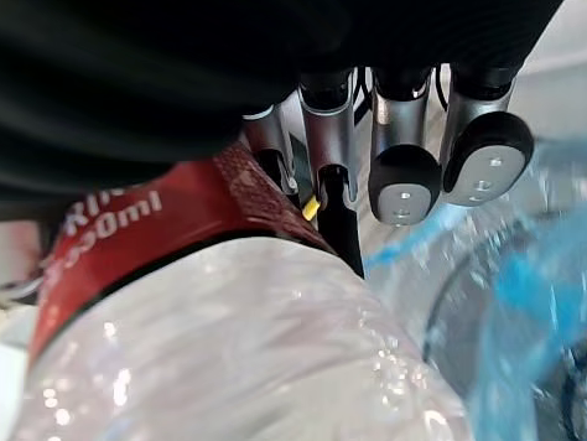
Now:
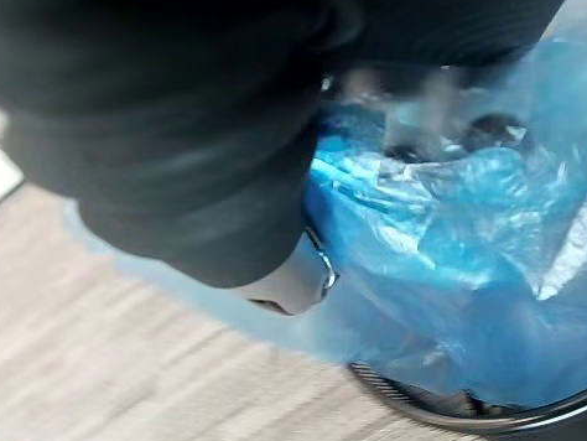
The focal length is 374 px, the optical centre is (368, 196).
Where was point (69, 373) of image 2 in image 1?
out of view
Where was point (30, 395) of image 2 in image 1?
out of view
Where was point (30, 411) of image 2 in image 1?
out of view
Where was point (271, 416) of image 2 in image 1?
out of view
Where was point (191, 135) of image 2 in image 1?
on the gripper
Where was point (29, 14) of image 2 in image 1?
on the gripper
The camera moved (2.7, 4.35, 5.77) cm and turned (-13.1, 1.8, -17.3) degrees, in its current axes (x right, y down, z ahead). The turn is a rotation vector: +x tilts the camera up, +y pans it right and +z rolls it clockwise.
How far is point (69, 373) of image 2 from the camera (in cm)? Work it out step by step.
In image 1: out of view, so can't triangulate
Depth by eye ≈ 86.8 cm
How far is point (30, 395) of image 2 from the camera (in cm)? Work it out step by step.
In image 1: out of view, so can't triangulate
Depth by eye ≈ 90.4 cm
